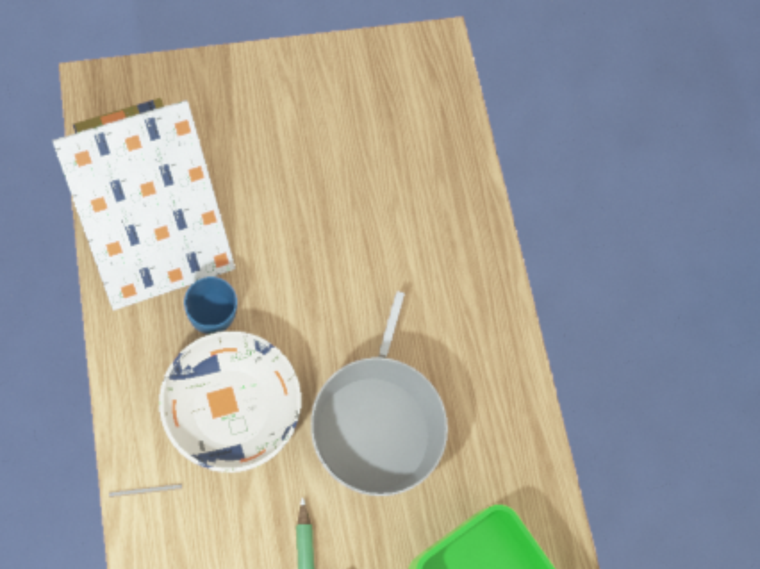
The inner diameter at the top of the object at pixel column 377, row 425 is 14 cm.
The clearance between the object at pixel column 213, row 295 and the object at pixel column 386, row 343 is 17 cm.
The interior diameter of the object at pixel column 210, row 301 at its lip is 5 cm.
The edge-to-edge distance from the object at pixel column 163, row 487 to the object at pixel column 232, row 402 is 4 cm.
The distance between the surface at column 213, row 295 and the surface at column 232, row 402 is 12 cm.
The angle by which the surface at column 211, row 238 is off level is 44 degrees.
